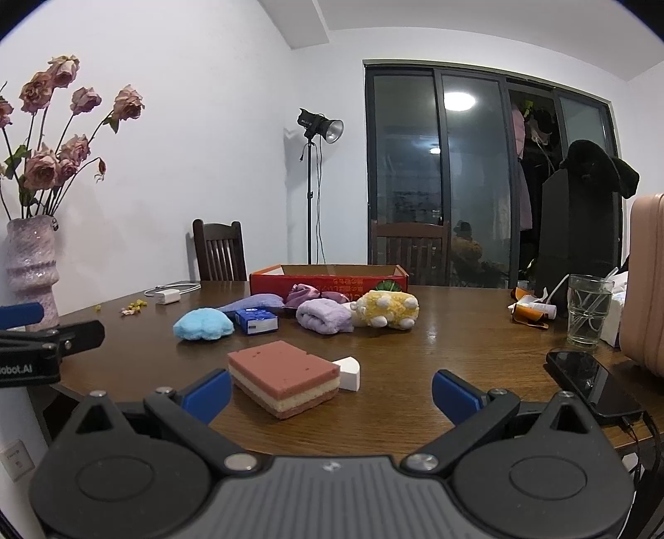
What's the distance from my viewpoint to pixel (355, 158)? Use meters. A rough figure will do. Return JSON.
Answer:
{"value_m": 2.1}
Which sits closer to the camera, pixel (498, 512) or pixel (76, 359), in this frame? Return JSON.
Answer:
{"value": "pixel (498, 512)"}
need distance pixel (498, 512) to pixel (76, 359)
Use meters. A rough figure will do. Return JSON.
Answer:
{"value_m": 0.5}
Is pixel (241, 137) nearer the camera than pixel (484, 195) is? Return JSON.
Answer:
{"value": true}
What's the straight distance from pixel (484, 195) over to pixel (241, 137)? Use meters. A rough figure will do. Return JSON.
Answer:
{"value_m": 1.8}
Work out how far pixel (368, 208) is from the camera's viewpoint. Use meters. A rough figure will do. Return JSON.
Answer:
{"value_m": 2.2}
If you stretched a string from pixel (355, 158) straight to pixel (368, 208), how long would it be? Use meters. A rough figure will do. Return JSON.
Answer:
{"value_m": 0.4}
